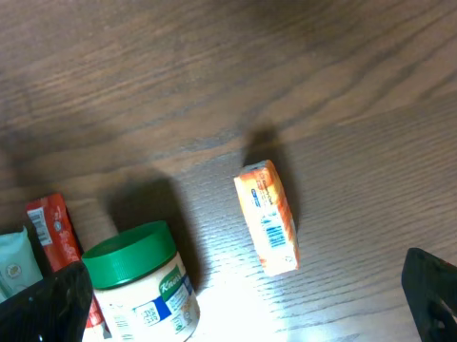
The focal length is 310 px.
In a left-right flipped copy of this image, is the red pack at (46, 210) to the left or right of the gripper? Right.
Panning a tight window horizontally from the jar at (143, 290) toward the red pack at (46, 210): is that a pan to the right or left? Left.
